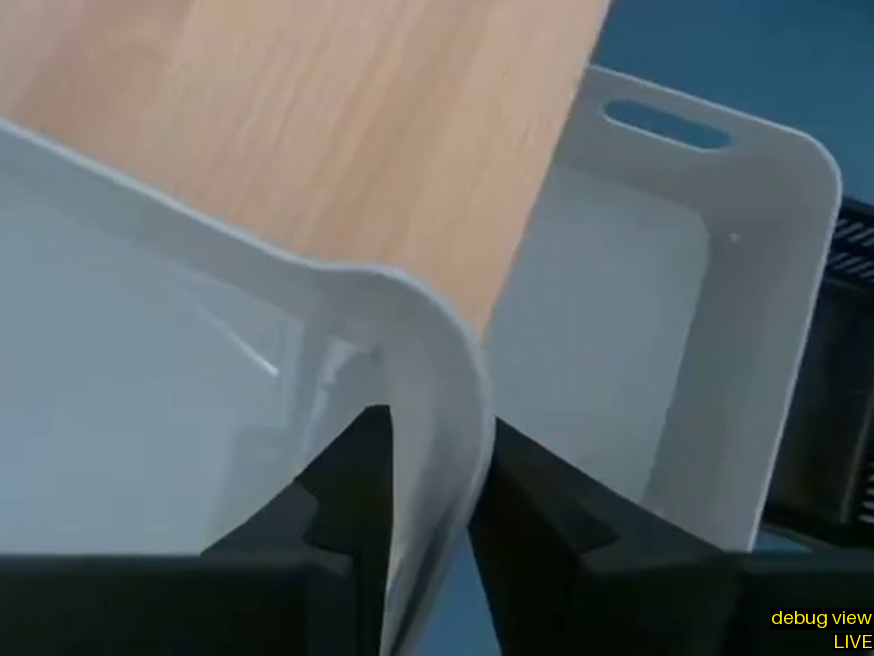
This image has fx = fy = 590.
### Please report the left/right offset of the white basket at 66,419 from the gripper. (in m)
left by 0.098 m

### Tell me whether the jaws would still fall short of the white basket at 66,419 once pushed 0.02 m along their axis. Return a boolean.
true

